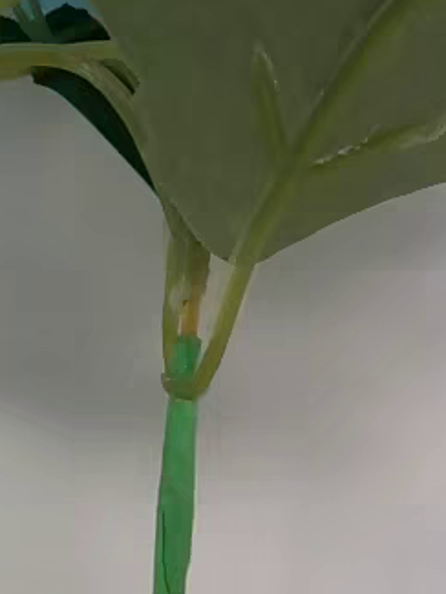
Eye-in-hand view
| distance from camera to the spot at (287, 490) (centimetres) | 15 |
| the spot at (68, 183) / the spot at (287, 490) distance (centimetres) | 8 |
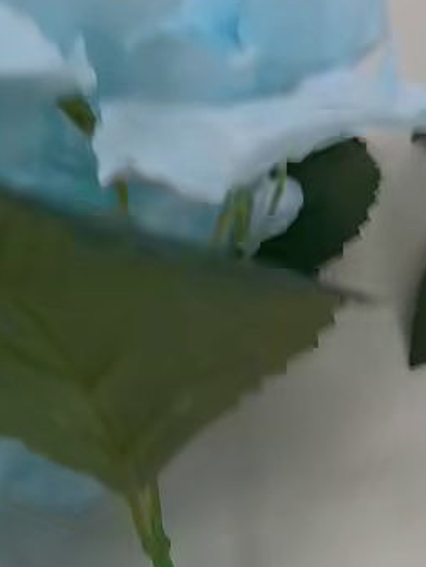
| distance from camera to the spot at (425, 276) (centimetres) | 16 |
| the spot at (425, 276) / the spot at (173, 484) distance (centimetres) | 8 |
